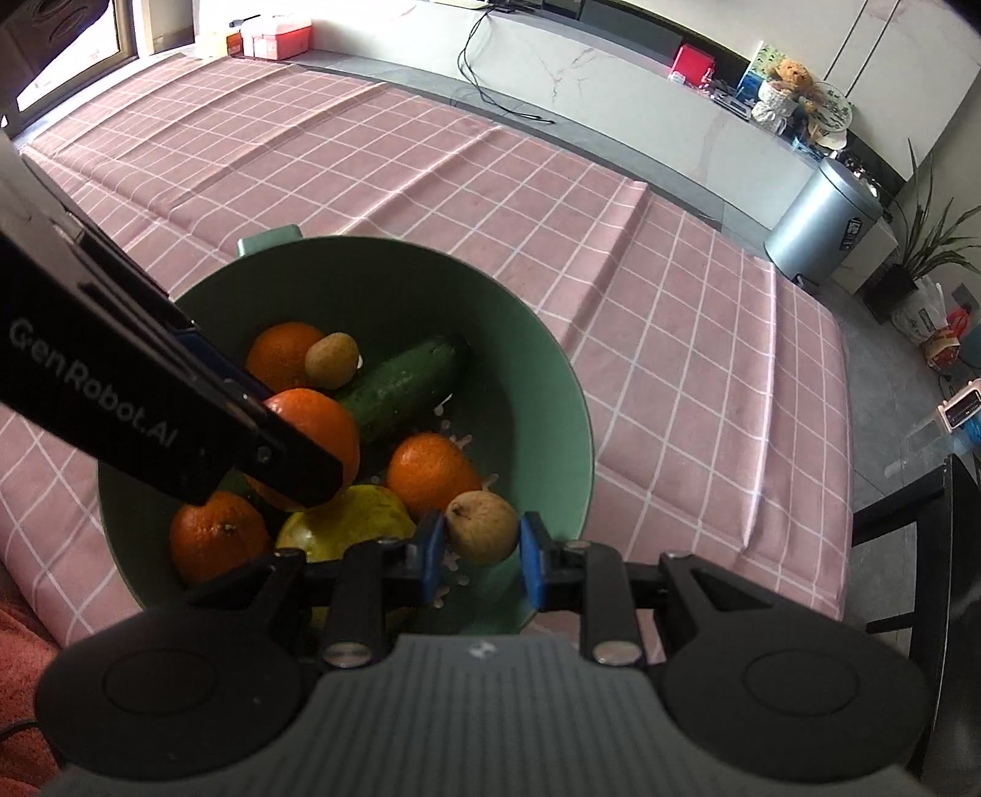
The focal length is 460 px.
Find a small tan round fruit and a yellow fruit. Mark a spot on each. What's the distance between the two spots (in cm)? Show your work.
Small tan round fruit: at (482, 521), depth ~ 13.8 cm
Yellow fruit: at (362, 513), depth ~ 16.5 cm
Difference in the image plane ~ 4.5 cm
Depth difference = 16.5 - 13.8 = 2.7 cm
Straight-line distance = sqrt(difference in the image plane**2 + depth difference**2) = sqrt(4.5**2 + 2.7**2) = 5.2 cm
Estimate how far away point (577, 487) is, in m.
0.17
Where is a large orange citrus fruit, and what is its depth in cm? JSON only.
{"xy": [318, 416], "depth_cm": 15.4}
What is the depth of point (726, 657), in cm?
5.1
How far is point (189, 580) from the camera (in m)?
0.14
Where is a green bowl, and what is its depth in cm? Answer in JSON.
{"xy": [390, 294], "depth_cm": 21.9}
